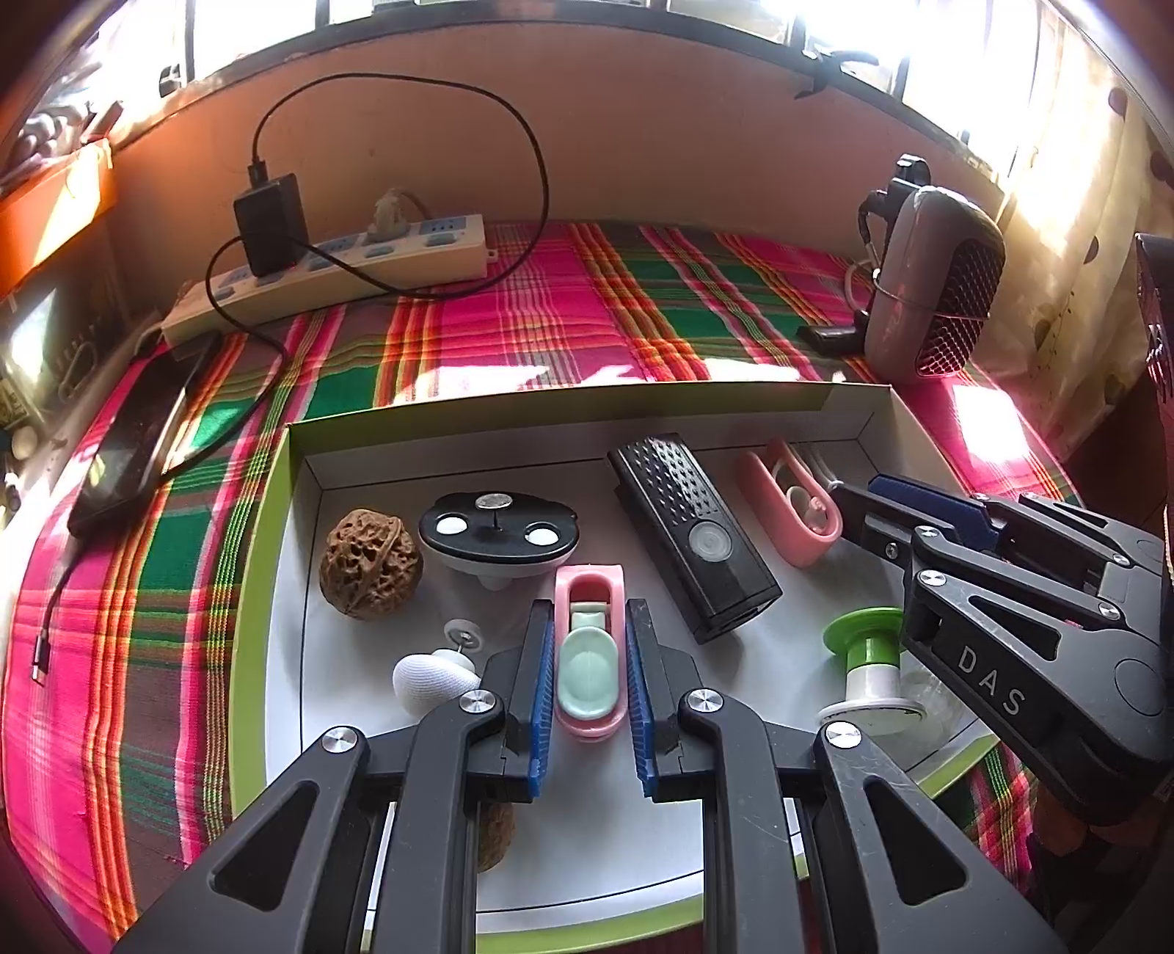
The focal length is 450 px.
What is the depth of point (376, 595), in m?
0.11
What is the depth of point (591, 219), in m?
0.36
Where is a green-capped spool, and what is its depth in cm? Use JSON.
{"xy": [866, 654], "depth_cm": 10.6}
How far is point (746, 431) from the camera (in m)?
0.17
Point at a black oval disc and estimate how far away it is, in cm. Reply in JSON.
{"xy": [501, 529], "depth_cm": 12.4}
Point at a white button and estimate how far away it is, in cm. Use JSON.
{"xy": [434, 676], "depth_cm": 9.3}
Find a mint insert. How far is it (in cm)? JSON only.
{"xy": [589, 661], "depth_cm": 10.2}
